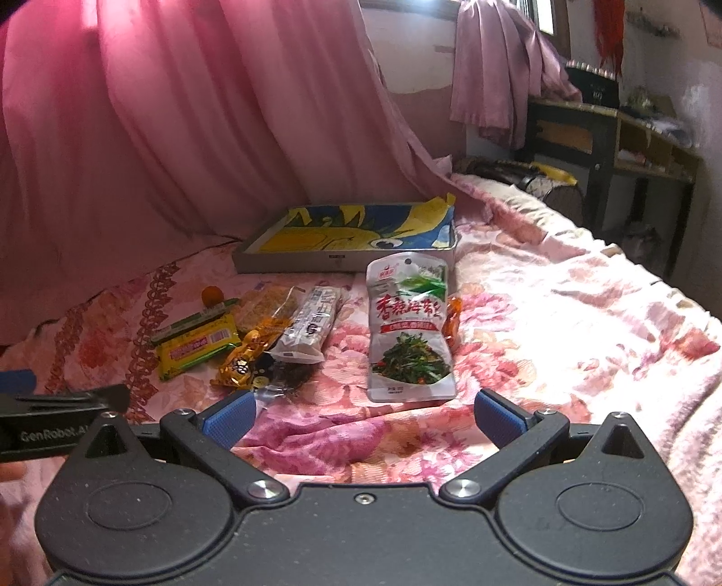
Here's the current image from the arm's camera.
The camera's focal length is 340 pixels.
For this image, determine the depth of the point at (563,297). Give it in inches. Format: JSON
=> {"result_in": 16.9}
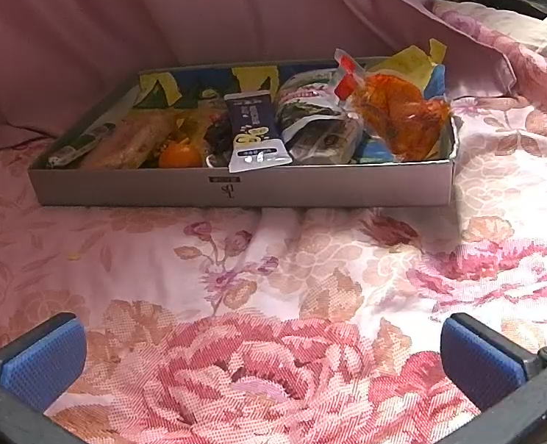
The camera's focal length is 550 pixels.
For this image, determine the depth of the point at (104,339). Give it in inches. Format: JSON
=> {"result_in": 12.7}
